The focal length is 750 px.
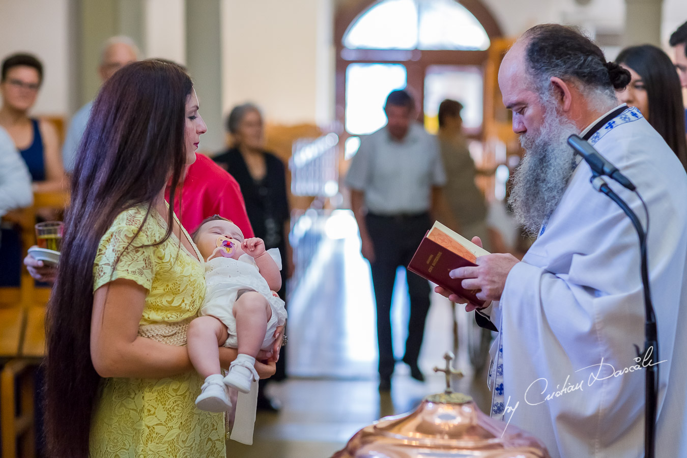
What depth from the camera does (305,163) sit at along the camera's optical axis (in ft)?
27.7

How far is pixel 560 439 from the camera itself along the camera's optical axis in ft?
6.23

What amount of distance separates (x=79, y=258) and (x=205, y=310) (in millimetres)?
321

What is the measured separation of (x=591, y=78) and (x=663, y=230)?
490mm

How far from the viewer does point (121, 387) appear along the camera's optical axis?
1.80 metres

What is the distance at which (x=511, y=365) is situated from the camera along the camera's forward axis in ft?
6.37

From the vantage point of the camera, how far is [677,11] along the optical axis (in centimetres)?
734

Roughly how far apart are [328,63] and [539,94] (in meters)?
15.1

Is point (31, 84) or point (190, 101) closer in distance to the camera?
point (190, 101)

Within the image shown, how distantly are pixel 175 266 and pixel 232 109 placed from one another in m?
3.45

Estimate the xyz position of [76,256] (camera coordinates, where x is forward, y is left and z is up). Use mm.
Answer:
(1671, 597, -61)

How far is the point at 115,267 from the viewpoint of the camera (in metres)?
1.62

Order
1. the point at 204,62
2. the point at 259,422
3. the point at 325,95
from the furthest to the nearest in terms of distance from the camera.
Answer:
the point at 325,95 > the point at 204,62 > the point at 259,422

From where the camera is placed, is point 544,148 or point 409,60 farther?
point 409,60

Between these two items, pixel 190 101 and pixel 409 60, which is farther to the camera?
pixel 409 60

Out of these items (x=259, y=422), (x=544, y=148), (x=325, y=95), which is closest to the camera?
(x=544, y=148)

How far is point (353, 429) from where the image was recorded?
446 centimetres

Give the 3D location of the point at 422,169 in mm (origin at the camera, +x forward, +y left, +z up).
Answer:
(5426, -570, 430)

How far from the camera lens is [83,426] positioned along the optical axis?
70.0 inches

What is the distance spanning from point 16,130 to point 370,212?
2411mm

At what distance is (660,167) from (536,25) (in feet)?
1.80

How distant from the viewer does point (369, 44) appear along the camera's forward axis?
17.3 meters

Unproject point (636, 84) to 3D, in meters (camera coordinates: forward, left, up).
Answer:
(2.84, -1.11, 0.55)
